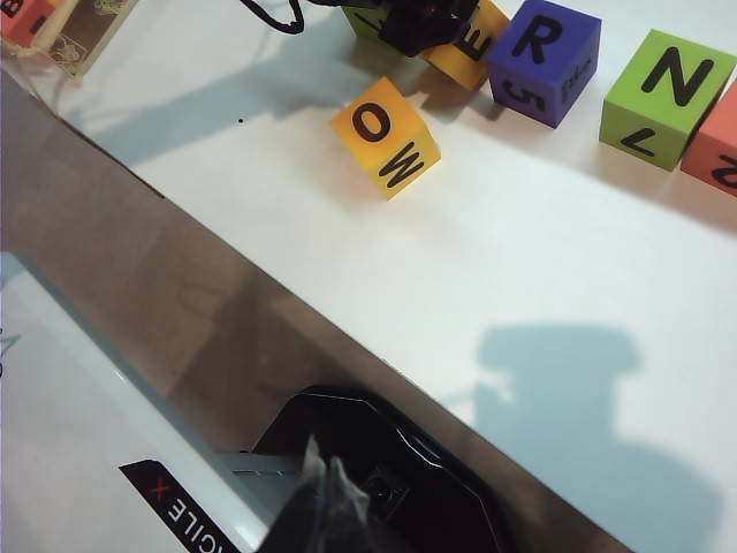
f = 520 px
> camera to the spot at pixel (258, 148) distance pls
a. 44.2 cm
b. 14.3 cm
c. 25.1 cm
a
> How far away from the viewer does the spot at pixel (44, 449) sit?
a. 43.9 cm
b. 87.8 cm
a
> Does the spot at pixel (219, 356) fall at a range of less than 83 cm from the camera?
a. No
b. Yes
a
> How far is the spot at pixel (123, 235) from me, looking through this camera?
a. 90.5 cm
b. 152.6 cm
b
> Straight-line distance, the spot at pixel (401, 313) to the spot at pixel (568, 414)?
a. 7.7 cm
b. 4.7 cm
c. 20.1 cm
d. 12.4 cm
d
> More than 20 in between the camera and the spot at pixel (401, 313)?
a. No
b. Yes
a
